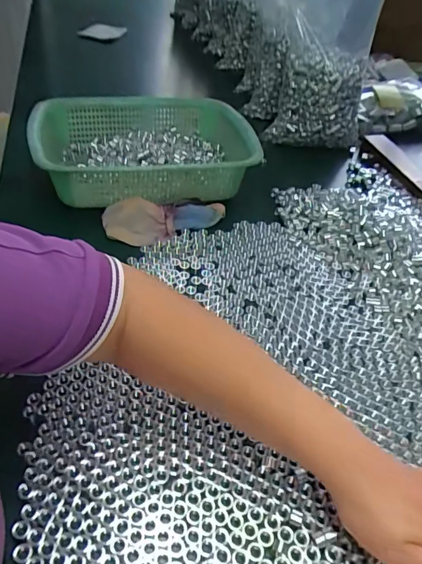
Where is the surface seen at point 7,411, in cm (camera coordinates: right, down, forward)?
(-17.6, 11.2, 38.8)

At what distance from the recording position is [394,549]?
0.288 metres

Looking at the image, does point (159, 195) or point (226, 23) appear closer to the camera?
point (159, 195)

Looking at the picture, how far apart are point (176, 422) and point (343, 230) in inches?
13.72

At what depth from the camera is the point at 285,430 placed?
311mm

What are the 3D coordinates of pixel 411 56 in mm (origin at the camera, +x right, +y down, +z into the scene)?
(536, -603, 1196)

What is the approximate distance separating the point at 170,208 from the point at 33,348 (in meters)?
0.349

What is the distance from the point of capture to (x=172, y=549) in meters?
0.319

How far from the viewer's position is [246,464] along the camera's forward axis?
36.9 cm

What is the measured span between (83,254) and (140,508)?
0.194m

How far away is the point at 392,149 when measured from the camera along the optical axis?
85.0 centimetres

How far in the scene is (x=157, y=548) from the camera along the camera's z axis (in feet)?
1.043

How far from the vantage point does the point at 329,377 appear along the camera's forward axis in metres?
0.440

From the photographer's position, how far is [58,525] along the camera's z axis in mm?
322

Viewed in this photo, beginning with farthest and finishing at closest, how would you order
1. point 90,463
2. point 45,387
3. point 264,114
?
point 264,114 > point 45,387 > point 90,463

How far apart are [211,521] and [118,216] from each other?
1.259 ft

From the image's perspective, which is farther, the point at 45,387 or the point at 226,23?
the point at 226,23

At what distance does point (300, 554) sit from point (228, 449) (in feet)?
0.303

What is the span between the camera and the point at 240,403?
32.1 centimetres

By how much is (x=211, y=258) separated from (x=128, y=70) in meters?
1.017

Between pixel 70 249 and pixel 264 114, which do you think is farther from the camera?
pixel 264 114

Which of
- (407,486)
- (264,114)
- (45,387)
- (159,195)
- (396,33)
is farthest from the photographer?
(396,33)

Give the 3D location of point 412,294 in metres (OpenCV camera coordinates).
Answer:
(0.233, 0.014, 0.518)
